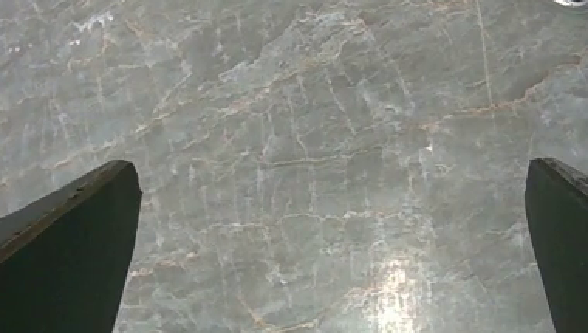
Can you tell how far the spot at (13,158) is from the camera, in mm? A rough figure will do. Return JSON.
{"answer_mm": 478}

Can you tell how far the spot at (158,132) is from the camera, in mm? A rough figure will do. Return JSON.
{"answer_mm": 419}

Can you tell how far the spot at (96,209) is from the camera, in mm? A rough figure will do. Return JSON.
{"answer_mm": 127}

Can you tell how far the spot at (429,28) is from the camera, in mm? A rough figure will do. Return JSON.
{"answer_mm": 340}

Can you tell how far the spot at (469,329) is from the camera, in mm? A rough figure will do. Return JSON.
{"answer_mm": 313}

Can you tell how far the spot at (254,138) is from the camera, in mm? A rough figure will do. Return JSON.
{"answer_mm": 384}

Depth estimate for the spot at (191,254), please. Use mm. A rough figure will do. Return JSON.
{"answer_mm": 395}

